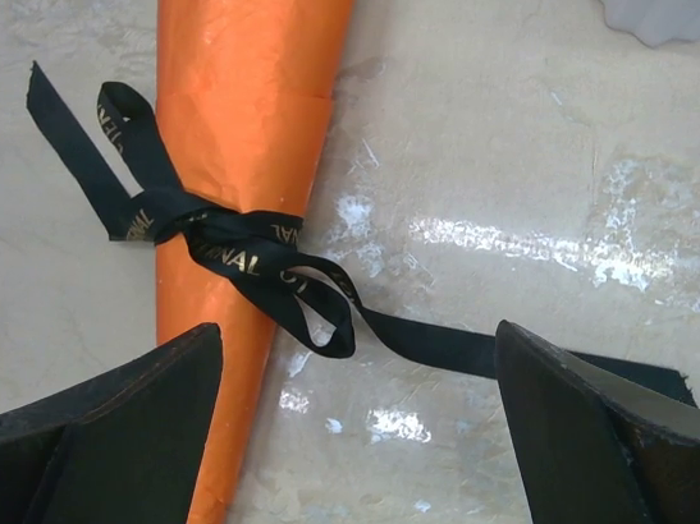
1. closest to cam between point column 26, row 514 and point column 170, row 492?
point column 26, row 514
2. What's the distance from my viewpoint to point column 323, row 509 in centimeters? Round it.
30 centimeters
3. Point column 24, row 504 and point column 463, row 302: which is further from the camera?
point column 463, row 302
